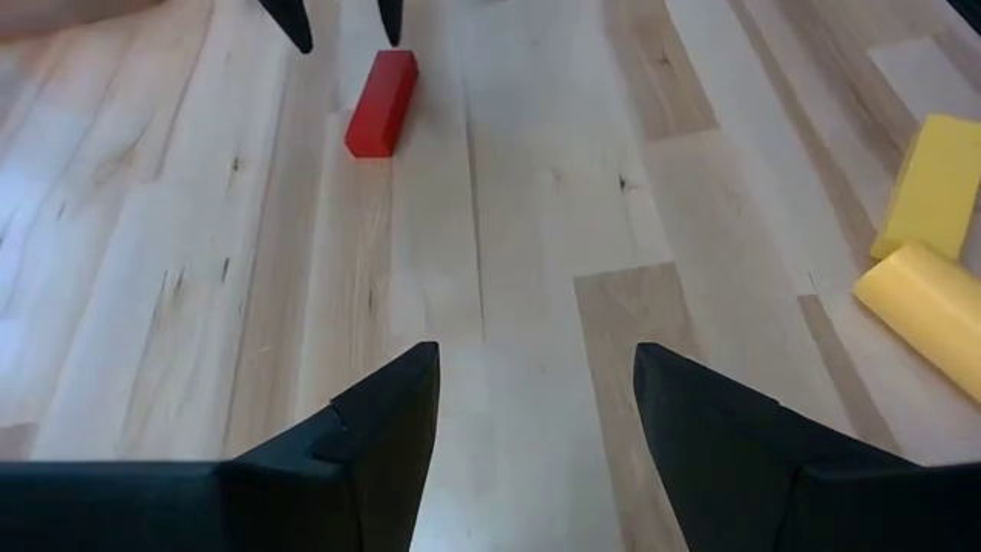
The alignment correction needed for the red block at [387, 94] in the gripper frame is 2.9 inches to the left and 2.3 inches up.
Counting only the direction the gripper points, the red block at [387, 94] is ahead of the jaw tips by 8.3 inches.
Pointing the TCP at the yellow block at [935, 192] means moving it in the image up.
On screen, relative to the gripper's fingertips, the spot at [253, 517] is lower.
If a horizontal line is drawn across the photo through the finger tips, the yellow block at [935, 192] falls above it.
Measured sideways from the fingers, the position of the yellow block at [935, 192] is 6.7 inches to the right.
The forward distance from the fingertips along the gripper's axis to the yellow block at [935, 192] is 4.2 inches.
